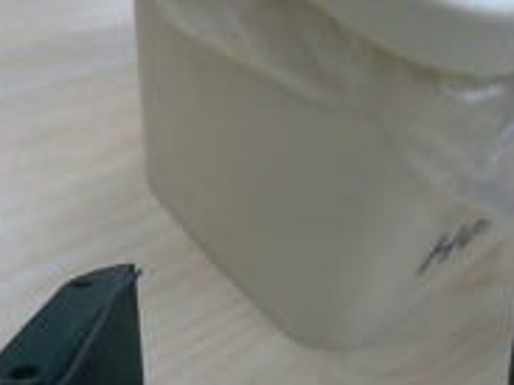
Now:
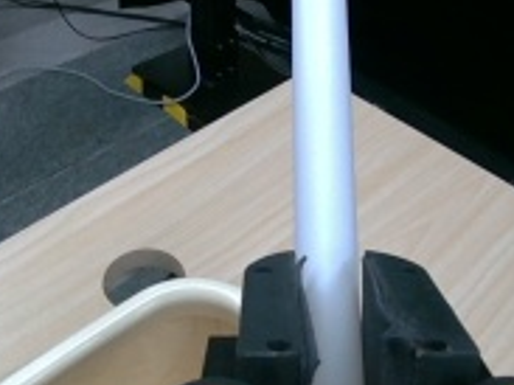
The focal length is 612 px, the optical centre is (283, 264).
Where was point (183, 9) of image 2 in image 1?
out of view
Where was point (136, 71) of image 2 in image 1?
hidden
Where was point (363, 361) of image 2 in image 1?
on the gripper
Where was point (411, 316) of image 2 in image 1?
on the gripper
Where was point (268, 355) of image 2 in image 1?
on the gripper
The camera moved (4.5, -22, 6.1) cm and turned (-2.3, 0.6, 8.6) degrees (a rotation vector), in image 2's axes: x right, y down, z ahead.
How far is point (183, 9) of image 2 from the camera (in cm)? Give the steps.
Match in image 1: out of view, so can't triangulate
Depth by eye: about 175.3 cm
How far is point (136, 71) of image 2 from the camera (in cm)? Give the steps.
Match in image 1: hidden, so can't triangulate
Depth by eye: about 153.1 cm
